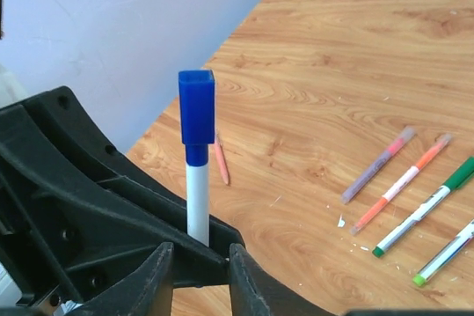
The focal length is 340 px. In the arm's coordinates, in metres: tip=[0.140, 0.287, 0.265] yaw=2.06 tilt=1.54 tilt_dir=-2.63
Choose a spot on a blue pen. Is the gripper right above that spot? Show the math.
Blue pen: pixel (198, 203)
Going straight down, the gripper lands at: (189, 250)
Error right in the picture ≈ 0.012 m
Error up in the picture ≈ 0.010 m
Picture right, in the arm's axes = (cos(yaw), sin(yaw)) = (cos(2.06), sin(2.06)) = (-0.470, 0.883)
Picture up, in the arm's axes = (-sin(yaw), cos(yaw)) = (-0.883, -0.470)
Move = error right * picture right + error up * picture up = 0.012 * (-0.470, 0.883) + 0.010 * (-0.883, -0.470) = (-0.014, 0.006) m
Goal = tip + move = (0.140, 0.287) + (-0.014, 0.006) = (0.126, 0.293) m
Distance to move = sqrt((-0.014)^2 + 0.006^2) = 0.015 m
Lined up (within 0.02 m)? 0.015 < 0.02, so yes
